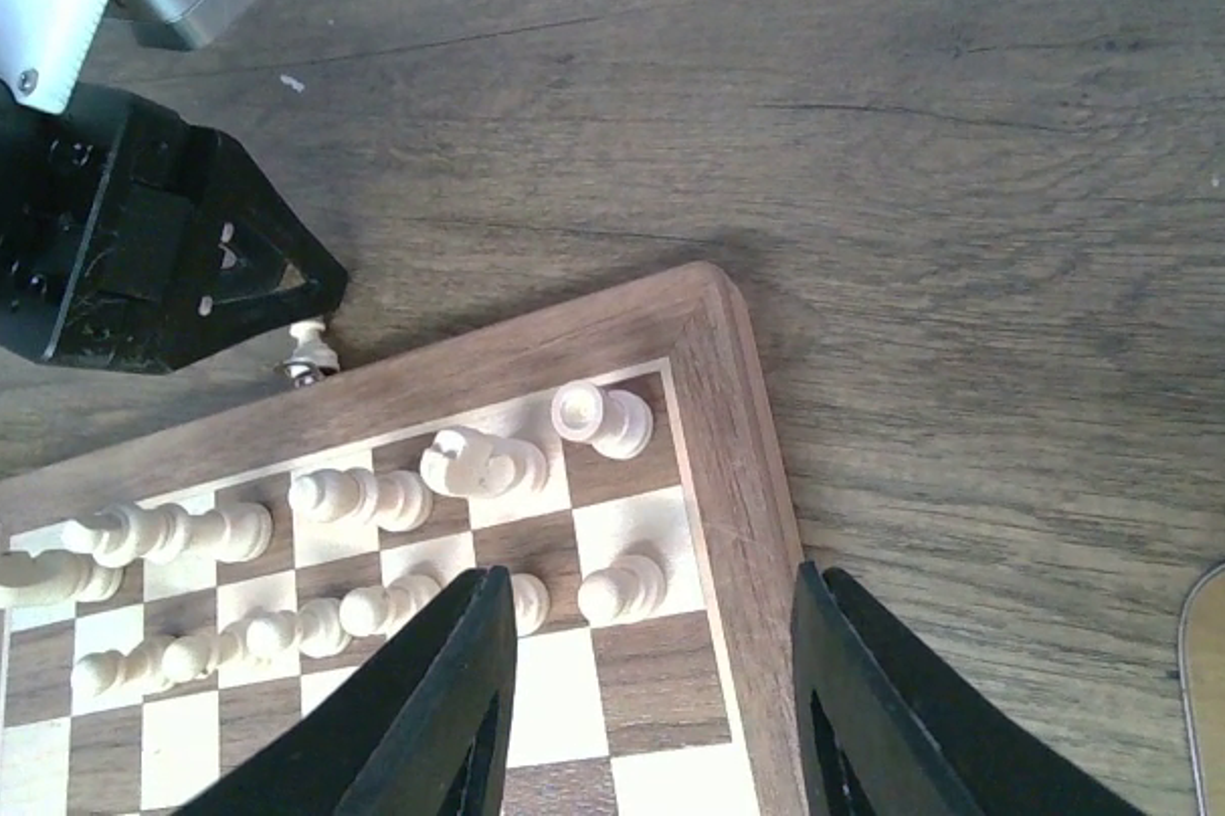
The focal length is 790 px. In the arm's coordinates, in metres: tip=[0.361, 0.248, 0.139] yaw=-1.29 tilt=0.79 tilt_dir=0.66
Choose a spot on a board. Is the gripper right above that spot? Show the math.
Board: at (664, 714)
Where the gripper would land: (814, 585)
Gap right in the image ≈ -0.033 m
Gap up in the image ≈ -0.029 m
Image right, in the arm's axes = (cos(yaw), sin(yaw)) = (cos(-1.29), sin(-1.29)) = (0.277, -0.961)
Image up, in the arm's axes = (-sin(yaw), cos(yaw)) = (0.961, 0.277)
Move = gap right · image right + gap up · image up = -0.033 · (0.277, -0.961) + (-0.029) · (0.961, 0.277) = (-0.037, 0.024) m
New position = tip + move = (0.361, 0.248) + (-0.037, 0.024) = (0.324, 0.272) m
Distance to move = √((-0.037)² + 0.024²) = 0.044 m
Lined up (within 0.02 m)? 0.044 ≥ 0.02, so no
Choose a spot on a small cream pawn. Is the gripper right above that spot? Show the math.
Small cream pawn: at (609, 421)
Where the gripper would land: (814, 585)
Gap right in the image ≈ -0.041 m
Gap up in the image ≈ 0.038 m
Image right, in the arm's axes = (cos(yaw), sin(yaw)) = (cos(-1.29), sin(-1.29)) = (0.277, -0.961)
Image up, in the arm's axes = (-sin(yaw), cos(yaw)) = (0.961, 0.277)
Move = gap right · image right + gap up · image up = -0.041 · (0.277, -0.961) + 0.038 · (0.961, 0.277) = (0.025, 0.050) m
New position = tip + move = (0.361, 0.248) + (0.025, 0.050) = (0.386, 0.298) m
Distance to move = √(0.025² + 0.050²) = 0.056 m
Lined up (within 0.02 m)? 0.056 ≥ 0.02, so no
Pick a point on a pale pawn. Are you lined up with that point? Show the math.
Pale pawn: at (469, 463)
Where the gripper would land: (814, 585)
Gap right in the image ≈ -0.072 m
Gap up in the image ≈ 0.028 m
Image right, in the arm's axes = (cos(yaw), sin(yaw)) = (cos(-1.29), sin(-1.29)) = (0.277, -0.961)
Image up, in the arm's axes = (-sin(yaw), cos(yaw)) = (0.961, 0.277)
Move = gap right · image right + gap up · image up = -0.072 · (0.277, -0.961) + 0.028 · (0.961, 0.277) = (0.007, 0.077) m
New position = tip + move = (0.361, 0.248) + (0.007, 0.077) = (0.368, 0.325) m
Distance to move = √(0.007² + 0.077²) = 0.077 m
Lined up (within 0.02 m)? 0.077 ≥ 0.02, so no
